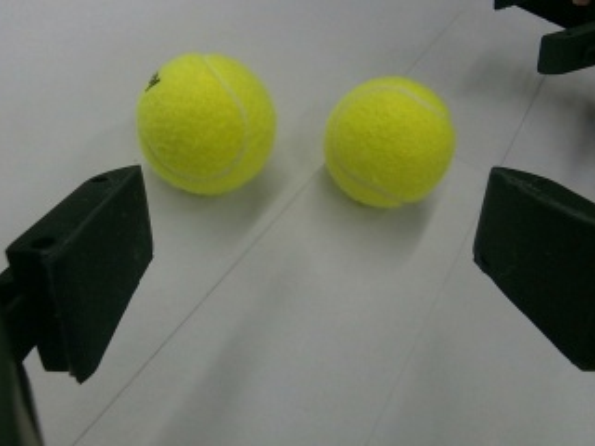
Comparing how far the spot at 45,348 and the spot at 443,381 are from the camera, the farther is the spot at 443,381.
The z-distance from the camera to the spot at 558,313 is 78 millimetres.
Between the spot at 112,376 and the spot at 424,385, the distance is 134 millimetres.
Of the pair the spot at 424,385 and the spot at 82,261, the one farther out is the spot at 424,385.
